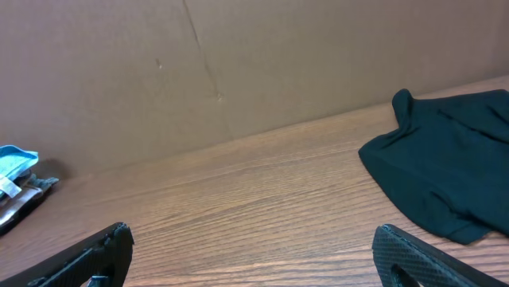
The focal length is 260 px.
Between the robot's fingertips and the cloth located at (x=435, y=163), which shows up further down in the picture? the robot's fingertips
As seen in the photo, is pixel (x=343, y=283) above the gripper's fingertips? no
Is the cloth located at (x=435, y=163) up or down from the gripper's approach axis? down
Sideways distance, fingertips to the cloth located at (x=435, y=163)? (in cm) right: 25.4
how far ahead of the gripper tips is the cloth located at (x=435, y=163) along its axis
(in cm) 24.3
